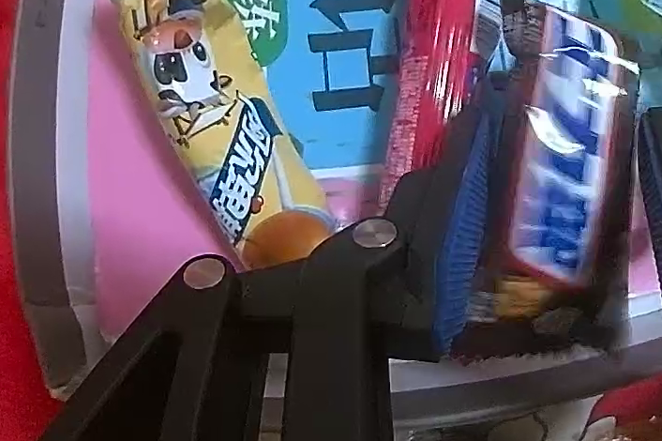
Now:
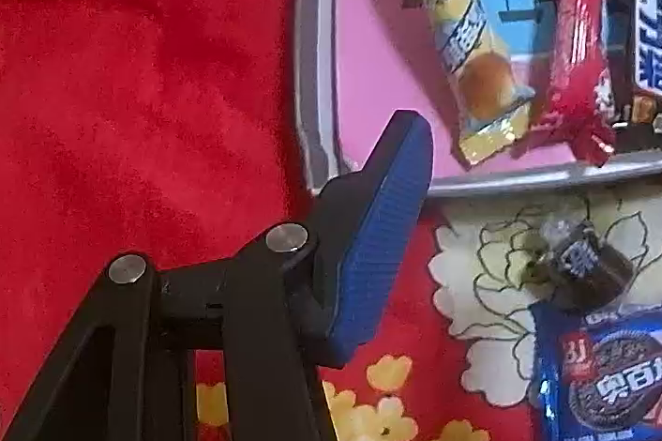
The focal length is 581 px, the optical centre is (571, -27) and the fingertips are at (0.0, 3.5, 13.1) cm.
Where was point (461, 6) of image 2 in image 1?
[221, 140]
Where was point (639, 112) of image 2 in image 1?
[512, 303]
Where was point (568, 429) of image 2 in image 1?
out of view
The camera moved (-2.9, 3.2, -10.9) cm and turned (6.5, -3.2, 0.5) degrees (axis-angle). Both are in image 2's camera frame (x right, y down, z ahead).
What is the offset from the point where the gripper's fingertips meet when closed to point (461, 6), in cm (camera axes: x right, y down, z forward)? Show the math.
In image 1: (221, 140)
Lens distortion: too large to triangulate
Depth ~ 21.1 cm
Right of the camera = (x - centre x) * depth / focal length = (461 - 571) * 21.1 / 581 = -4.0 cm
Down from the camera = (y - centre y) * depth / focal length = (6 - (-27)) * 21.1 / 581 = 1.2 cm
From the fingertips = (right, down, depth) - fingertips = (-4.0, 1.2, 21.1) - (0.0, 3.5, 13.1) = (-4.0, -2.3, 8.0) cm
Would closing now pinch that exact spot? no
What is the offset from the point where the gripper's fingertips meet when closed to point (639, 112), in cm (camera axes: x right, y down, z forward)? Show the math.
In image 1: (512, 303)
Lens distortion: large, but it has little effect on this depth
Without the rotation = (512, 303) rotated by (-6.5, 3.2, -0.5) degrees = (545, 395)
Parallax in y = 395 - 112 = 283 px
Pixels from centre = 395 - (-27) = 422 px
Depth = (focal length * move down - pixels from centre * move ahead) / parallax = (581 * 3.2 - 422 * (-10.9)) / 283 = (1859.2 - (-4599.8)) / 283 = 6459 / 283 = 22.8 cm
Right of the camera ~ 2.8 cm
Down from the camera ~ 5.6 cm
From the fingertips = (right, down, depth) - fingertips = (2.8, 5.6, 22.8) - (0.0, 3.5, 13.1) = (2.8, 2.1, 9.7) cm
Would closing now pinch that exact spot? no
